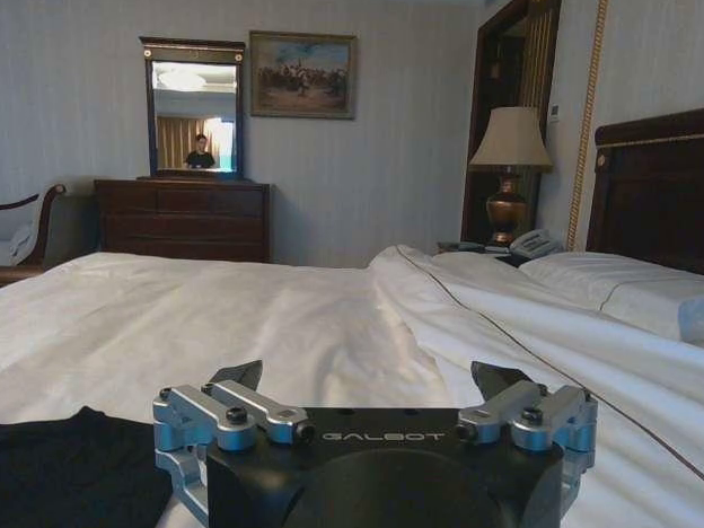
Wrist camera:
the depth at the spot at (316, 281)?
143.1 cm from the camera.

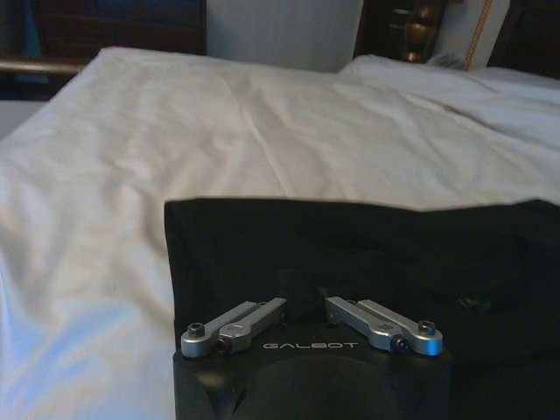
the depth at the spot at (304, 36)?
336.4 cm from the camera.

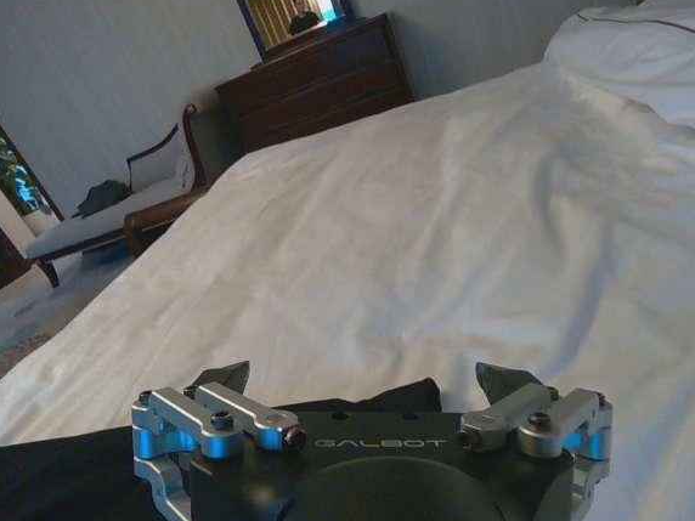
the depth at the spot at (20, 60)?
360.1 cm from the camera.

